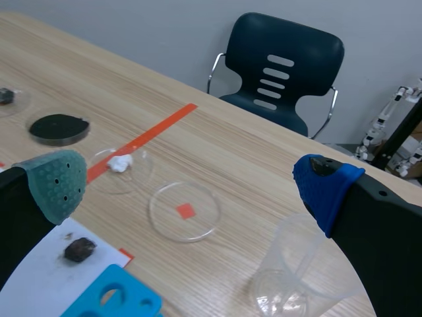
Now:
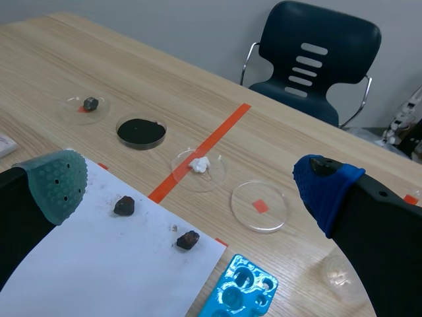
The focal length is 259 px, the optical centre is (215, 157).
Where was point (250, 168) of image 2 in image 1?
[182, 168]
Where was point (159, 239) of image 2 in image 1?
[43, 249]
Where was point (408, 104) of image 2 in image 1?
[378, 120]
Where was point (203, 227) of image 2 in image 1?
[107, 235]
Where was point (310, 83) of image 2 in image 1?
[279, 96]
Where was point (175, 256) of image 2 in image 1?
[58, 270]
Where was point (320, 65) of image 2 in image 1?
[287, 77]
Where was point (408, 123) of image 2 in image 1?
[379, 139]
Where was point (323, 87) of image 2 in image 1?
[291, 100]
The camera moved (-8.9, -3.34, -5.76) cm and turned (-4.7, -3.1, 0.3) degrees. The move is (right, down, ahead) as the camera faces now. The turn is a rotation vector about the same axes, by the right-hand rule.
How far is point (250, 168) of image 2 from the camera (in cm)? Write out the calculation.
Match in image 1: (182, 168)
Lens distortion: small
Without the rotation = (182, 168) rotated by (4.7, 3.1, -0.3) degrees = (196, 147)
Disparity in x = 196 − 250 = -54 px
Pixels from centre = 196 − 215 = -19 px
Depth = (focal length × move right − pixels from centre × move ahead) / disparity = (259 × (-8.9) − (-19) × (-5.76)) / (-54) = (-2305.1 − 109.44) / (-54) = -2414.54 / (-54) = 44.7 cm
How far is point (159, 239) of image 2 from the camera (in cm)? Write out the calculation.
Match in image 1: (43, 249)
Lens distortion: small
Without the rotation = (43, 249) rotated by (4.7, 3.1, -0.3) degrees = (67, 224)
Disparity in x = 67 − 159 = -92 px
Pixels from centre = 67 − 215 = -148 px
Depth = (focal length × move right − pixels from centre × move ahead) / disparity = (259 × (-8.9) − (-148) × (-5.76)) / (-92) = (-2305.1 − 852.48) / (-92) = -3157.58 / (-92) = 34.3 cm
